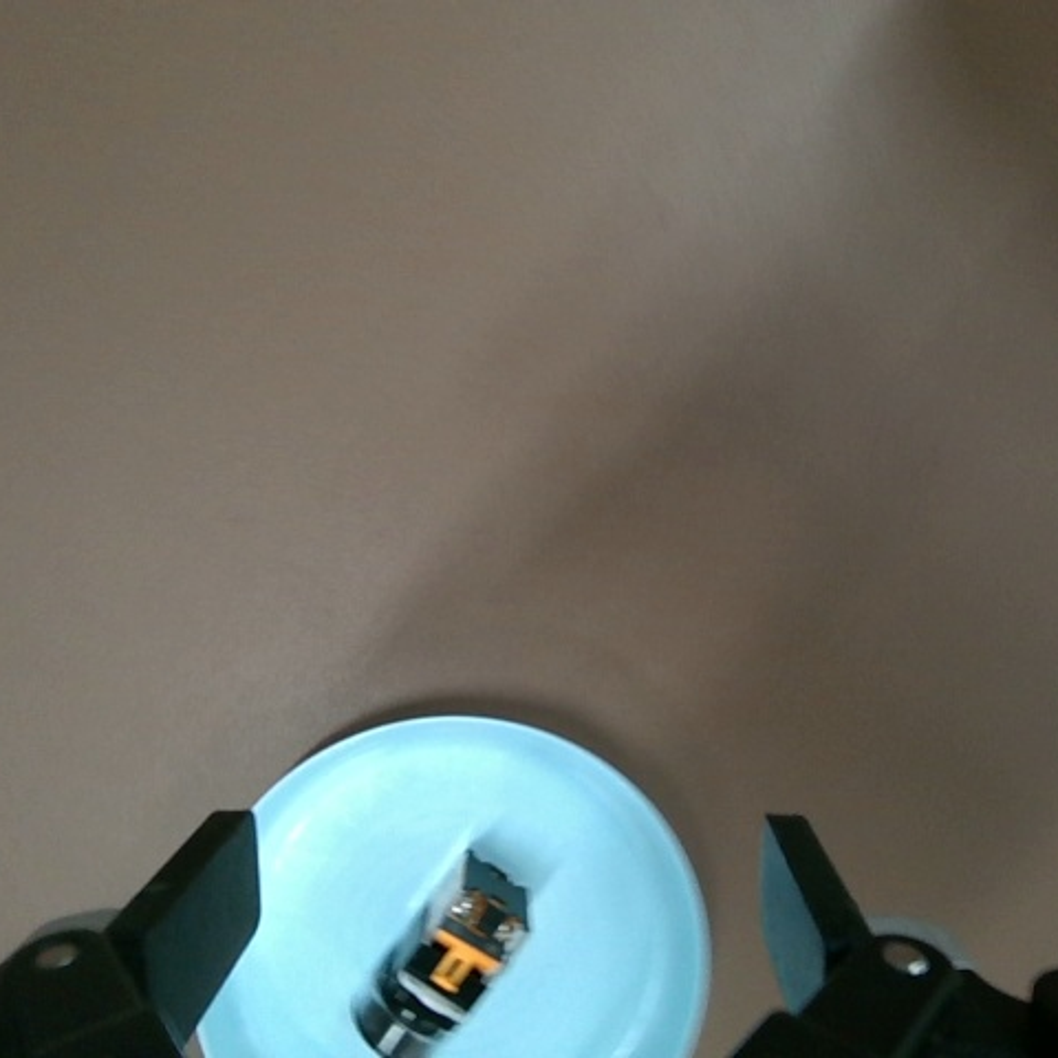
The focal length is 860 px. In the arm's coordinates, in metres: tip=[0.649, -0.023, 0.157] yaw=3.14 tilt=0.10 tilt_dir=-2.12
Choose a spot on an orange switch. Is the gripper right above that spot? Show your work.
Orange switch: at (457, 948)
Where the gripper would land: (516, 701)
Offset right in the picture ≈ -0.022 m
Offset up in the picture ≈ -0.079 m
Picture right, in the arm's axes = (cos(yaw), sin(yaw)) = (cos(3.14), sin(3.14)) = (-1.000, 0.002)
Picture up, in the arm's axes = (-sin(yaw), cos(yaw)) = (-0.002, -1.000)
Move = offset right · picture right + offset up · picture up = -0.022 · (-1.000, 0.002) + (-0.079) · (-0.002, -1.000) = (0.022, 0.079) m
Goal = tip + move = (0.649, -0.023) + (0.022, 0.079) = (0.671, 0.056) m
Length of the move = √(0.022² + 0.079²) = 0.082 m
Lined up (within 0.02 m)? 0.082 ≥ 0.02, so no
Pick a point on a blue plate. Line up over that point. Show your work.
Blue plate: at (613, 882)
Where the gripper would land: (516, 701)
Offset right in the picture ≈ 0.036 m
Offset up in the picture ≈ -0.071 m
Picture right, in the arm's axes = (cos(yaw), sin(yaw)) = (cos(3.14), sin(3.14)) = (-1.000, 0.002)
Picture up, in the arm's axes = (-sin(yaw), cos(yaw)) = (-0.002, -1.000)
Move = offset right · picture right + offset up · picture up = 0.036 · (-1.000, 0.002) + (-0.071) · (-0.002, -1.000) = (-0.036, 0.071) m
Goal = tip + move = (0.649, -0.023) + (-0.036, 0.071) = (0.613, 0.048) m
Length of the move = √((-0.036)² + 0.071²) = 0.080 m
Lined up before moving (within 0.02 m)? 0.080 ≥ 0.02, so no
